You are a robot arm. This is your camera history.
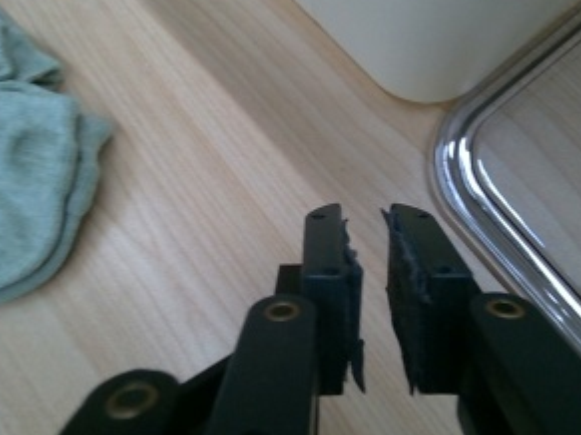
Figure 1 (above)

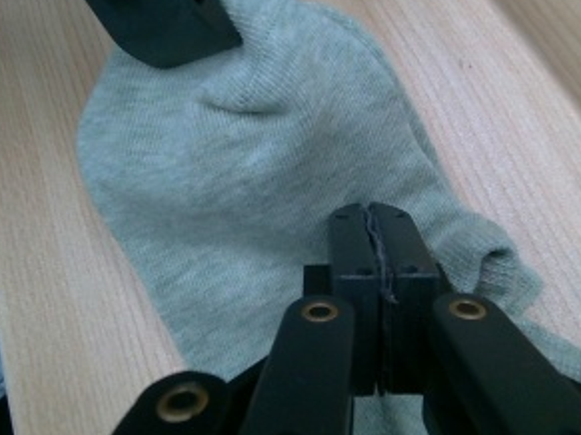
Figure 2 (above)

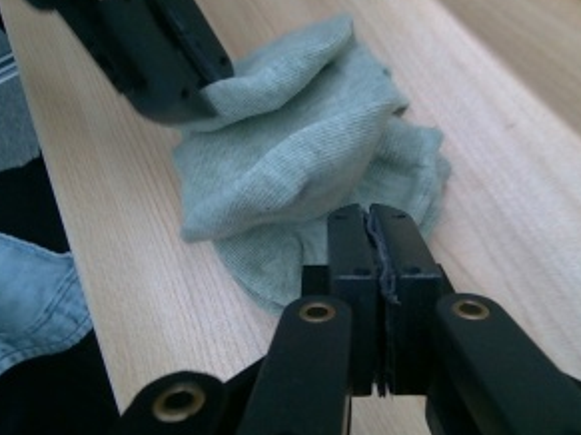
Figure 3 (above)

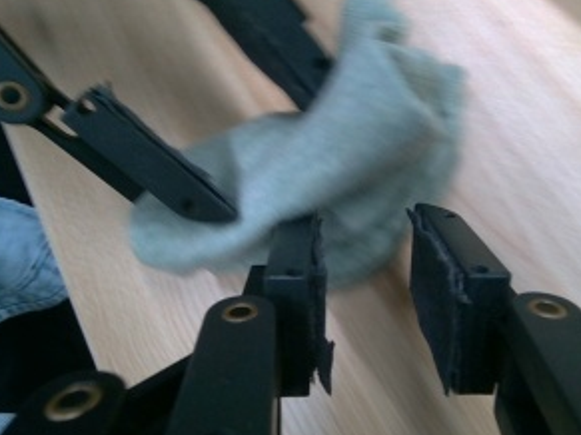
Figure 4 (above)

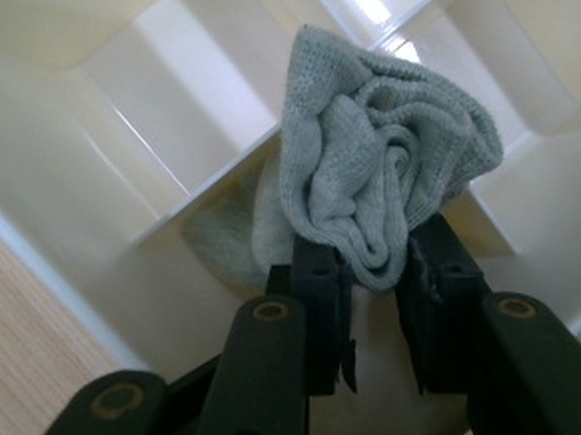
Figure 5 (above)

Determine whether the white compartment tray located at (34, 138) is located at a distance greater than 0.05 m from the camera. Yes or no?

Yes

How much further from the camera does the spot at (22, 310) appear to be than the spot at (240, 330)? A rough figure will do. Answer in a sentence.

How much farther the spot at (22, 310) is than the spot at (240, 330) from the camera: 0.08 m.

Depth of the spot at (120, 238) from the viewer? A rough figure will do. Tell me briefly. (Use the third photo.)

The depth of the spot at (120, 238) is 0.17 m.

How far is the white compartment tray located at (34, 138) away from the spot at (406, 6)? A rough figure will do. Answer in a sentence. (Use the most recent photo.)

The white compartment tray located at (34, 138) and the spot at (406, 6) are 0.11 m apart.

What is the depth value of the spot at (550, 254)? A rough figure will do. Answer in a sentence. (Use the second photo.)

The distance between the lens and the spot at (550, 254) is 0.11 m.

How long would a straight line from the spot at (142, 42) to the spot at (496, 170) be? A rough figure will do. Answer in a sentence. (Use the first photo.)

The distance from the spot at (142, 42) to the spot at (496, 170) is 0.14 m.

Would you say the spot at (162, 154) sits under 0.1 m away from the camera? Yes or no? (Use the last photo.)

No

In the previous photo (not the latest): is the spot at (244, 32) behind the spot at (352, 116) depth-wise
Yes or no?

Yes

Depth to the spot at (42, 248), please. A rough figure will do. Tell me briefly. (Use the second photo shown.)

The spot at (42, 248) sits 0.13 m from the camera.

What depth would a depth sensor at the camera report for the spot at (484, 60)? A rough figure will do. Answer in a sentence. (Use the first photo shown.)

The estimated depth of the spot at (484, 60) from the camera is 0.14 m.

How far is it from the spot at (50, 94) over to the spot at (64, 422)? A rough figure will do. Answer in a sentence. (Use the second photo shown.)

The distance separating the spot at (50, 94) and the spot at (64, 422) is roughly 0.10 m.

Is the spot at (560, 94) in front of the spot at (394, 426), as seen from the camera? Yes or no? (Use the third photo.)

No

